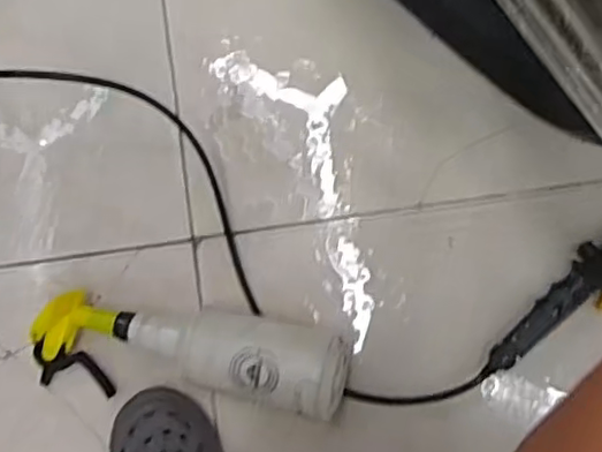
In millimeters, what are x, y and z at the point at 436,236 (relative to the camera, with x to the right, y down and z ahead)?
(143, 12, 776)

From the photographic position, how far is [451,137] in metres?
0.773

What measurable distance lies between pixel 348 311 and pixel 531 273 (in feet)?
0.631

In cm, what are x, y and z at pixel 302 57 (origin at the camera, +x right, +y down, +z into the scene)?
(0.1, -18.7, 81.7)

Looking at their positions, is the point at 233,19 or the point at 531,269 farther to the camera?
the point at 233,19

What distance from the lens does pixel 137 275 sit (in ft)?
2.696

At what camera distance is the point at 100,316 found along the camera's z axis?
2.674 ft

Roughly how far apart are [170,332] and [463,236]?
329mm

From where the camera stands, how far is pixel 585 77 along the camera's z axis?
12.69 inches

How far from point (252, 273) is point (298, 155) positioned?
139 mm

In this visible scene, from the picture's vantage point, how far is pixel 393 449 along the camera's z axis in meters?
0.776

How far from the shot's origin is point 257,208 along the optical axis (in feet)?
2.652

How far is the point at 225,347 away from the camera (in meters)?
0.726

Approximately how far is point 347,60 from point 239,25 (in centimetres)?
12.6

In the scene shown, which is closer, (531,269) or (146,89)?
(531,269)

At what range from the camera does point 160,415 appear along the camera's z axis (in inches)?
30.38

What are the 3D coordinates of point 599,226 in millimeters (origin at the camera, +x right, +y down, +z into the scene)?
(297, 1, 731)

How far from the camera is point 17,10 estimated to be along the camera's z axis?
860 mm

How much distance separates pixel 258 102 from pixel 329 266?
0.199m

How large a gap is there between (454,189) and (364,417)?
0.852 ft
